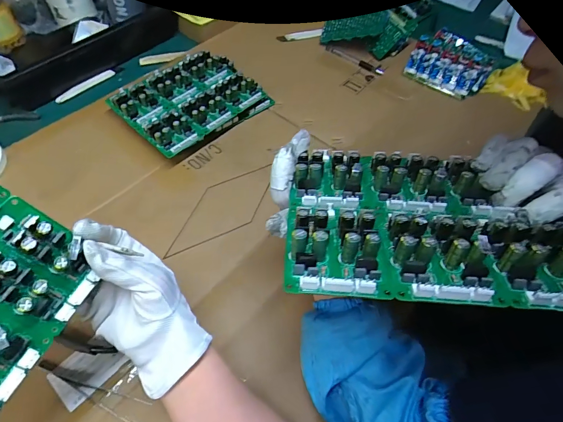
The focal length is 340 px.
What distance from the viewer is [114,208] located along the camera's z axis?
18.76 inches

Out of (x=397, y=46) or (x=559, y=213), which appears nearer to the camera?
(x=559, y=213)

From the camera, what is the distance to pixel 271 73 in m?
0.667

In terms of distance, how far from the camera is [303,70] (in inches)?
26.39

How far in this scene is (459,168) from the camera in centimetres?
30.3

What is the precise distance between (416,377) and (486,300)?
0.156m

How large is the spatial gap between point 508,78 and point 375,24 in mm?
268

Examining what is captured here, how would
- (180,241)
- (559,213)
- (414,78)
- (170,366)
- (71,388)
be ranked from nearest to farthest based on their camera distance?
(559,213) → (170,366) → (71,388) → (180,241) → (414,78)

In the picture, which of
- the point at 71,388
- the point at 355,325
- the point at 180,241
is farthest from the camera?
the point at 180,241

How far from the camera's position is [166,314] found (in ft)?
0.945

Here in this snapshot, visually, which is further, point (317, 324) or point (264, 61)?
point (264, 61)

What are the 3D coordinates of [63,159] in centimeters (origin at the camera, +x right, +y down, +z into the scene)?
(-33.0, -7.8, 50.8)

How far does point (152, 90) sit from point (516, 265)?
21.69 inches

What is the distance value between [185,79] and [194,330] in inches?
17.26

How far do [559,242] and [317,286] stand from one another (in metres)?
0.164

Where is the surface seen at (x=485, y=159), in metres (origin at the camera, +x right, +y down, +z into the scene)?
(0.174, -0.044, 0.287)

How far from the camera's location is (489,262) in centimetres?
23.4

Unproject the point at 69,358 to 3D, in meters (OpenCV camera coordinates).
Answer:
(-0.234, 0.163, 0.371)

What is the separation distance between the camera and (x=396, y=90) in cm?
63.4

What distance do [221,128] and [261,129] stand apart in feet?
0.222

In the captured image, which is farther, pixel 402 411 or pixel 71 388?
pixel 71 388

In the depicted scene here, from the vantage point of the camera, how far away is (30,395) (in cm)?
35.1

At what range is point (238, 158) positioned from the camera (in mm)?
536
